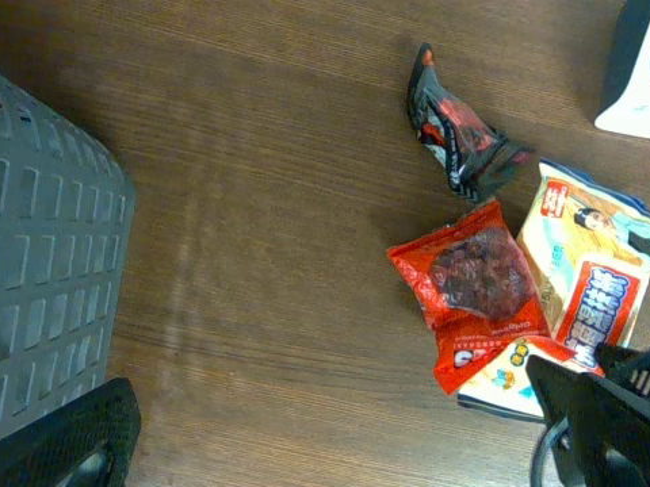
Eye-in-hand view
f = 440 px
Which way should the grey gridded bin @ [29, 190] slide to get farther from the centre of the photo, left or right? left
A card covers exactly one half of the image, left or right. Which half must it be if the part of the grey gridded bin @ [29, 190] is showing? right
To slide the red plastic packet @ [462, 265] to the horizontal centre of the photo, which way should it move, right or left? left
